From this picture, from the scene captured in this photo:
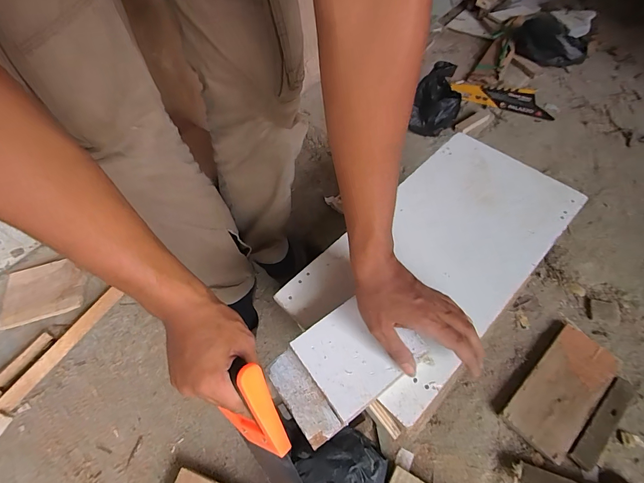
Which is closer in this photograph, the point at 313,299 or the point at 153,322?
the point at 313,299

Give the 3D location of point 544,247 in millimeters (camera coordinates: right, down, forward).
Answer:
(303, 8, 473)

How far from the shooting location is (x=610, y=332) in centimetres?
66.3

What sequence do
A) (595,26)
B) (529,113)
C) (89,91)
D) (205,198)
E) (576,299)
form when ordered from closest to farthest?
(89,91) → (205,198) → (576,299) → (529,113) → (595,26)

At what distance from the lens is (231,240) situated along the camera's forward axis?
0.594 metres

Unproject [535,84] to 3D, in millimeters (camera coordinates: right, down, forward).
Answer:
(637, -469, 1034)

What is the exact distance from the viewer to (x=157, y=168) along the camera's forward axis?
44.0 cm

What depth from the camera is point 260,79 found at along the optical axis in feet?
1.246

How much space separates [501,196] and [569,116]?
61.7cm

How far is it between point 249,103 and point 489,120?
30.77 inches

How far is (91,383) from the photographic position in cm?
67.6

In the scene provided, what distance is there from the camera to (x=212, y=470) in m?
0.582

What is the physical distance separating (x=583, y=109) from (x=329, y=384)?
3.443 feet

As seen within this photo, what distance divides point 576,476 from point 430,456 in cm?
22.4

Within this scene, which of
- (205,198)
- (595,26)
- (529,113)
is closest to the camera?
(205,198)

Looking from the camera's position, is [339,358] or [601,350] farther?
[601,350]

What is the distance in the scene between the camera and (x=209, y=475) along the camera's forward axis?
1.882ft

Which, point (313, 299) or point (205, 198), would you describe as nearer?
point (313, 299)

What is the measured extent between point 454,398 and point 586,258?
1.332 feet

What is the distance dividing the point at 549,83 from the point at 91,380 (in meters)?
1.376

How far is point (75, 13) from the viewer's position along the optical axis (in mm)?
316

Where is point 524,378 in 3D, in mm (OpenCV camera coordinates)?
(361, 245, 620)

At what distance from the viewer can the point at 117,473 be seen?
1.934ft
